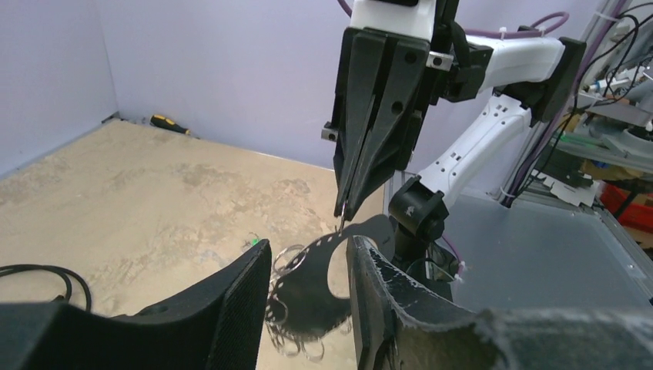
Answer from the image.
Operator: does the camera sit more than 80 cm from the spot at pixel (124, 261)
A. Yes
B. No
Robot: B.
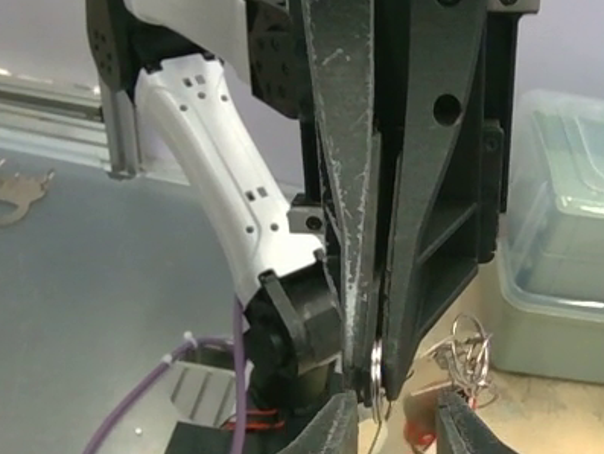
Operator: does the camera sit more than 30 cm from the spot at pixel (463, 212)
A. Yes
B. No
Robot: B.
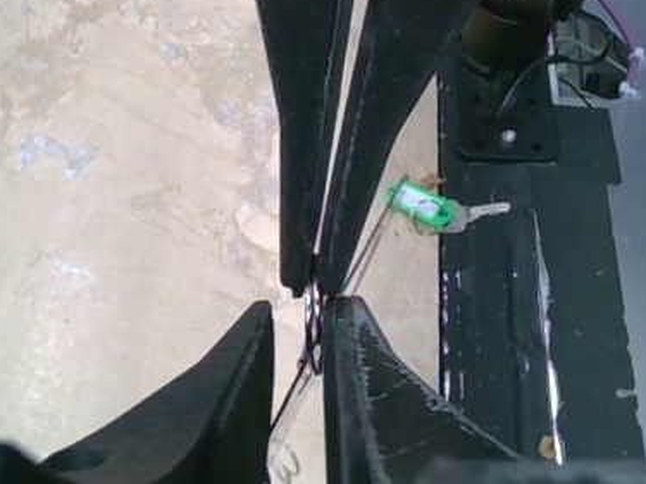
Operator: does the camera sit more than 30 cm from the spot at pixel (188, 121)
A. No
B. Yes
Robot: B.
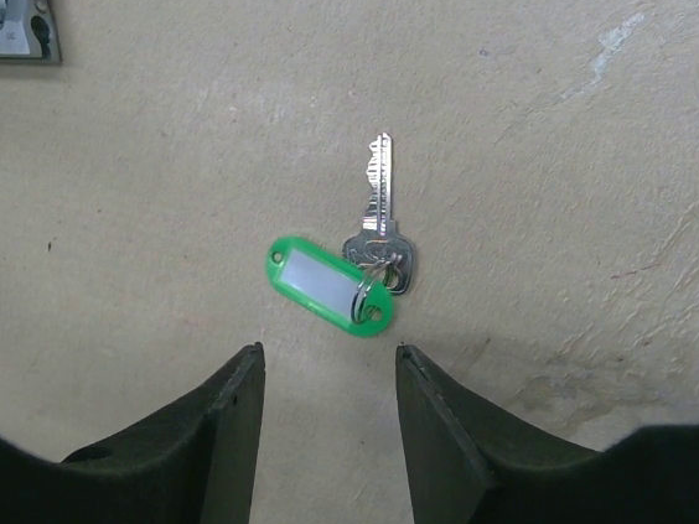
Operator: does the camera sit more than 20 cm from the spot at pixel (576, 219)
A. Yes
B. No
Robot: B.
